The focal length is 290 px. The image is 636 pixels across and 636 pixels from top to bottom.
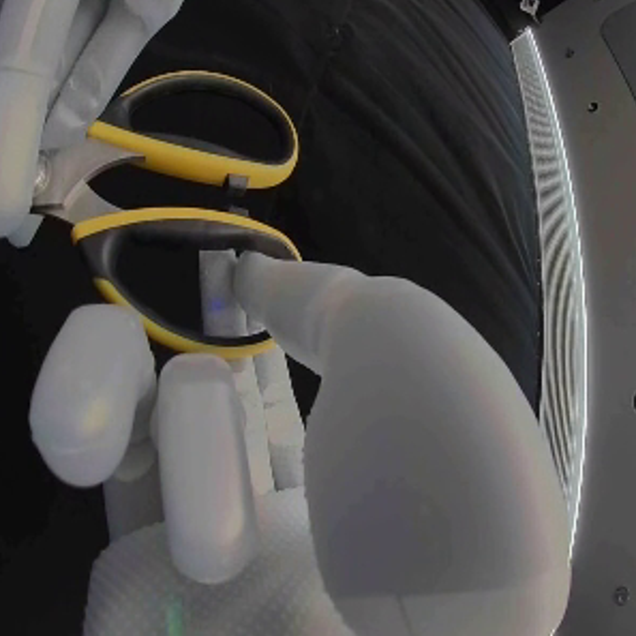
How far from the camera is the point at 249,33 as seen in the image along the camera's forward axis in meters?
0.559

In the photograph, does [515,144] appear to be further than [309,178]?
Yes

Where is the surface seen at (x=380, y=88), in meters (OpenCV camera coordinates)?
(0.178, -0.548, 0.753)

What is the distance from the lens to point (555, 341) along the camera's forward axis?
108.5cm

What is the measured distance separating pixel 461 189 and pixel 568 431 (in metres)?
0.942

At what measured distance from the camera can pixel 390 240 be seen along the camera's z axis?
691 mm

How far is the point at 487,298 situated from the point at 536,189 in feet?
3.239

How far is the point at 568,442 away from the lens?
2.973ft

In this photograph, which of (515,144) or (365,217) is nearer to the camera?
(365,217)

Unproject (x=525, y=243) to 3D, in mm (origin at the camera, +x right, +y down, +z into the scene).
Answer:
(1005, -312, 1180)

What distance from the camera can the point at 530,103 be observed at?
1507 mm

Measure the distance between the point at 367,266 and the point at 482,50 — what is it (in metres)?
1.677

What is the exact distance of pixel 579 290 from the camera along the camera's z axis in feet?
3.394

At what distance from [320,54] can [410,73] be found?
0.385 meters

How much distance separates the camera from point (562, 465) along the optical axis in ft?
2.962

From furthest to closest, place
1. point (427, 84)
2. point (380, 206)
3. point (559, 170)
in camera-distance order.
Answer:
point (559, 170)
point (427, 84)
point (380, 206)

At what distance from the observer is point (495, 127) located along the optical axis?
3.885 feet
